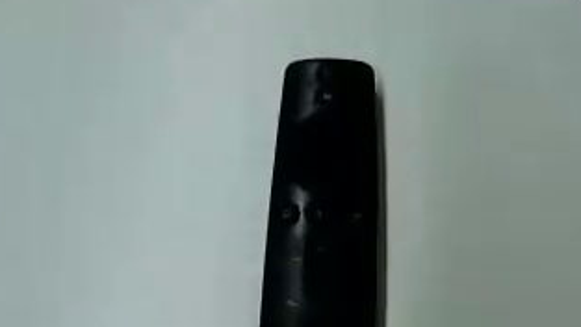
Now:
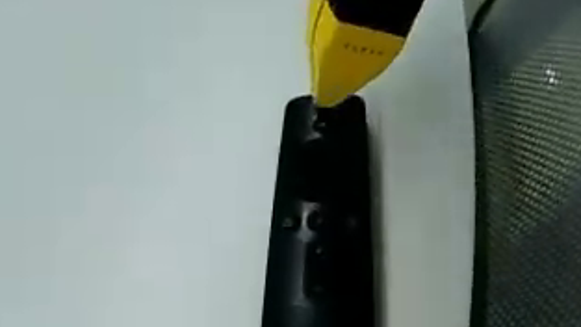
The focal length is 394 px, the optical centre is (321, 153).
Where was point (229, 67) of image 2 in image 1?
[377, 29]
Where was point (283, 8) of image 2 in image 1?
out of view
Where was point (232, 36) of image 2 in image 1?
out of view
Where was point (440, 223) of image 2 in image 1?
out of view
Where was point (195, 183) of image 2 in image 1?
[407, 178]
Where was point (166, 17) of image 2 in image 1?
out of view
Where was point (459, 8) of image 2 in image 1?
out of view
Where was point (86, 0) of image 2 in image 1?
out of view
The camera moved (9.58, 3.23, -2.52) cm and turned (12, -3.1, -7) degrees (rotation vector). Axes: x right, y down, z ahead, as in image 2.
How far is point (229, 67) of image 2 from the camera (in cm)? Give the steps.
Match in image 1: (377, 29)
Lens distortion: small
Without the rotation = (377, 29) rotated by (-12, 3.1, 7) degrees = (406, 123)
Shift in x = 406 - 229 = 177 px
Pixels from centre = 406 - 321 = 85 px
Depth = (focal length × move right - pixels from centre × move ahead) / shift = (394 × 9.58 - 85 × (-2.52)) / 177 = (3774.52 - (-214.2)) / 177 = 3988.72 / 177 = 22.5 cm
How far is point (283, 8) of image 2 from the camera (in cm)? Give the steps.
Match in image 1: out of view, so can't triangulate
Depth by eye ≈ 25.7 cm
